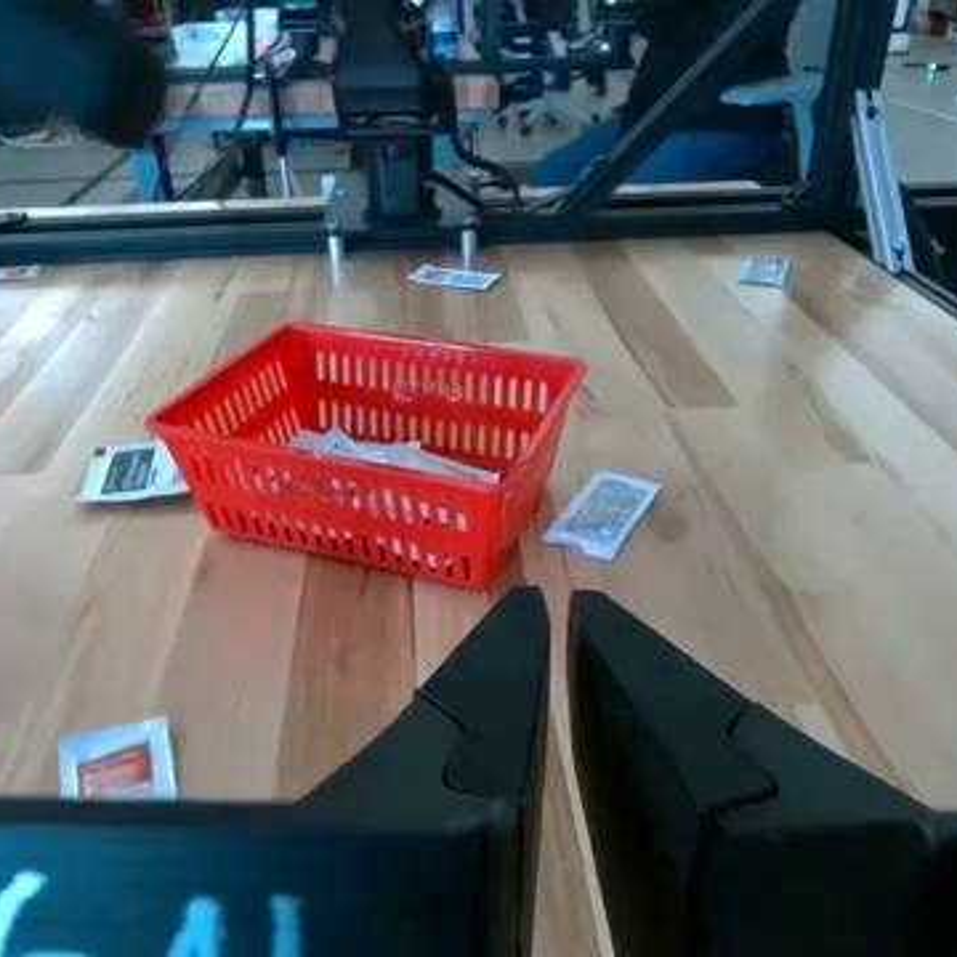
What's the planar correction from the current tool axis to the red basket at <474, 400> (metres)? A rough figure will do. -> left by 0.02m; down by 0.05m
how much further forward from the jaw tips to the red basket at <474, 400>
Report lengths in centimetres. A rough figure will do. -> 30cm
